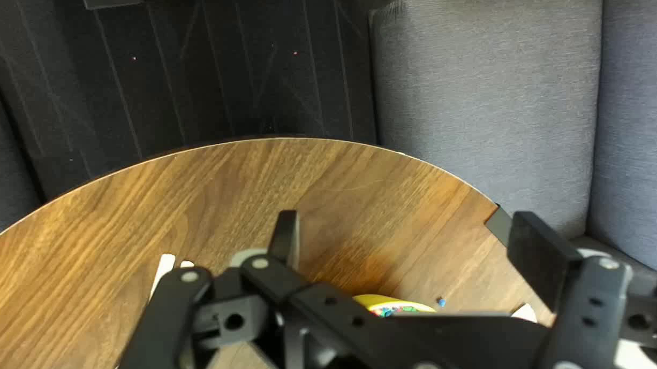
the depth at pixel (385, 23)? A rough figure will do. It's roughly 105 centimeters from the lens.
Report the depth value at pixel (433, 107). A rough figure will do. Estimated at 109 centimeters.
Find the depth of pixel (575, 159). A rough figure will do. It's 129 centimeters away.
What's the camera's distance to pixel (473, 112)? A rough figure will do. 112 centimeters.
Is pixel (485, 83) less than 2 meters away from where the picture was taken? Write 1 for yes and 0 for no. 1
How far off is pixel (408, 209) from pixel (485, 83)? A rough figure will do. About 86 centimeters apart.
